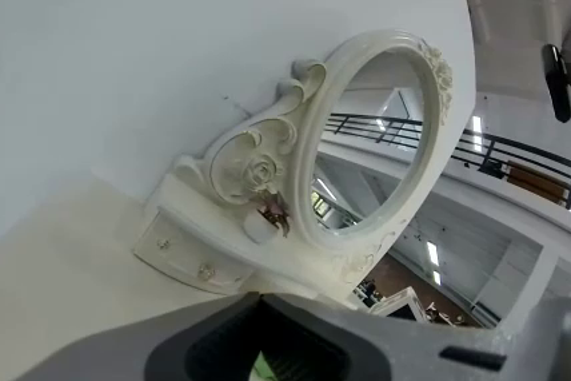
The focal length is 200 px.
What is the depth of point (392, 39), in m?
0.357
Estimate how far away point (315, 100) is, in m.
0.352
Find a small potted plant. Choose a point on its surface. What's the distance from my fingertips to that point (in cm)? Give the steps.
Where the fingertips would meet: at (276, 289), depth: about 11.0 cm
Small potted plant: at (263, 222), depth: about 33.3 cm
Ahead = object depth - fingertip depth = 33.3 - 11.0 = 22.3 cm
Right of the fingertips: about -0.7 cm
Down from the fingertips: about -1.0 cm
Straight-line distance = sqrt(ahead^2 + right^2 + down^2) = sqrt(22.3^2 + (-0.7)^2 + (-1.0)^2) = 22.3 cm
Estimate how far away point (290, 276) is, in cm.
33.6
